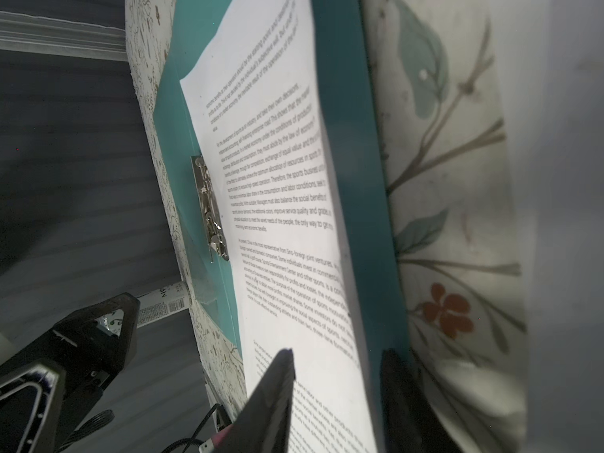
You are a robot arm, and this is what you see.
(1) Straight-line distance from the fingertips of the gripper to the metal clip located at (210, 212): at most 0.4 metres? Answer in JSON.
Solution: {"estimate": true}
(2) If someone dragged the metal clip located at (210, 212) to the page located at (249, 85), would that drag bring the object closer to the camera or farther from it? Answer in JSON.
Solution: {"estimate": "closer"}
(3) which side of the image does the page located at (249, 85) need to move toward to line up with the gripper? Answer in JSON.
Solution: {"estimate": "right"}
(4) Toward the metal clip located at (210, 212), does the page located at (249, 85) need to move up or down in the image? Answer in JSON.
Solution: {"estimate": "down"}
